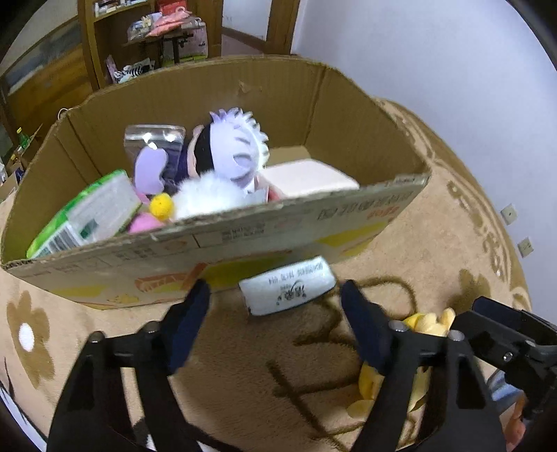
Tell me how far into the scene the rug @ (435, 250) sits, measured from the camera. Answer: ~158 millimeters
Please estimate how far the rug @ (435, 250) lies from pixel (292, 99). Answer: ~206 millimeters
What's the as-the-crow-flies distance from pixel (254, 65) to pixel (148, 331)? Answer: ~208 millimeters
